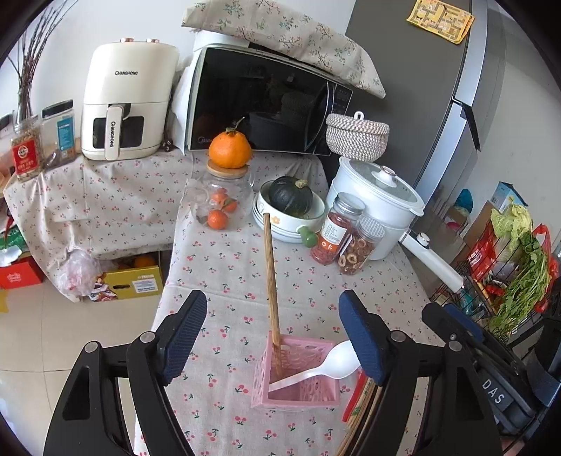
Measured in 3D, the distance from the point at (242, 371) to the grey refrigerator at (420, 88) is 88.7cm.
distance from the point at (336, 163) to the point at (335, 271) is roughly 44.0cm
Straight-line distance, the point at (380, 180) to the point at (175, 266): 46.2cm.
